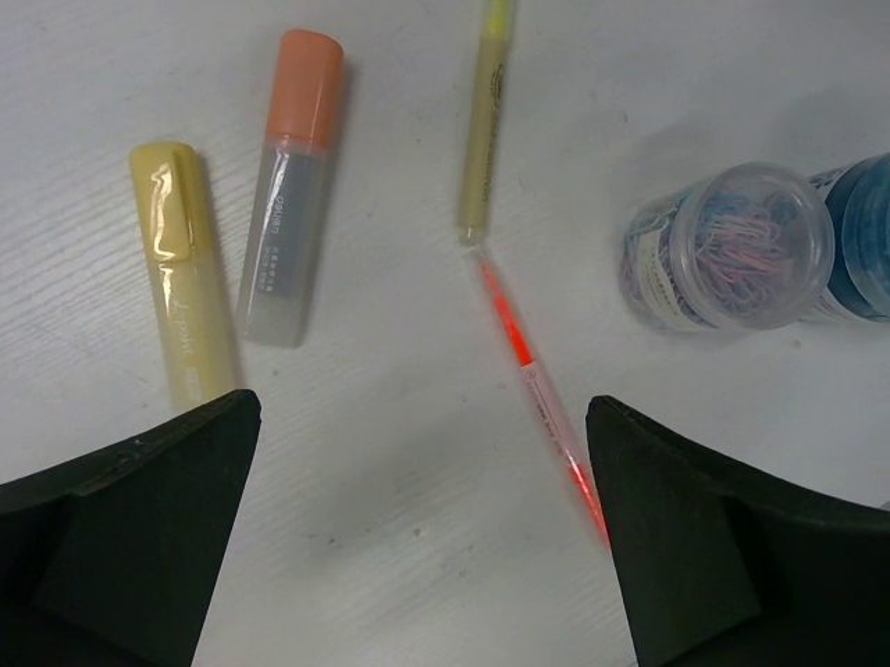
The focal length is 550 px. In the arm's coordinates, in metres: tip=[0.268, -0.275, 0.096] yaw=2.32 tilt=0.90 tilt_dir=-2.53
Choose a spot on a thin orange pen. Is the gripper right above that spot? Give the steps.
Thin orange pen: at (545, 399)
Going straight down, the gripper lands at: (395, 384)
Gap right in the image ≈ 0.065 m
Gap up in the image ≈ -0.007 m
Image right, in the arm's axes = (cos(yaw), sin(yaw)) = (cos(2.32), sin(2.32)) = (-0.681, 0.732)
Image up, in the arm's axes = (-sin(yaw), cos(yaw)) = (-0.732, -0.681)
Move = gap right · image right + gap up · image up = 0.065 · (-0.681, 0.732) + (-0.007) · (-0.732, -0.681) = (-0.039, 0.052) m
New position = tip + move = (0.268, -0.275) + (-0.039, 0.052) = (0.229, -0.223) m
Length of the move = √((-0.039)² + 0.052²) = 0.065 m
Lined up (within 0.02 m)? 0.065 ≥ 0.02, so no
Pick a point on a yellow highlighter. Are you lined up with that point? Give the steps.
Yellow highlighter: at (168, 179)
Going straight down, the gripper lands at: (395, 384)
Gap right in the image ≈ -0.083 m
Gap up in the image ≈ 0.075 m
Image right, in the arm's axes = (cos(yaw), sin(yaw)) = (cos(2.32), sin(2.32)) = (-0.681, 0.732)
Image up, in the arm's axes = (-sin(yaw), cos(yaw)) = (-0.732, -0.681)
Move = gap right · image right + gap up · image up = -0.083 · (-0.681, 0.732) + 0.075 · (-0.732, -0.681) = (0.002, -0.112) m
New position = tip + move = (0.268, -0.275) + (0.002, -0.112) = (0.270, -0.387) m
Length of the move = √(0.002² + (-0.112)²) = 0.112 m
Lined up (within 0.02 m)? 0.112 ≥ 0.02, so no
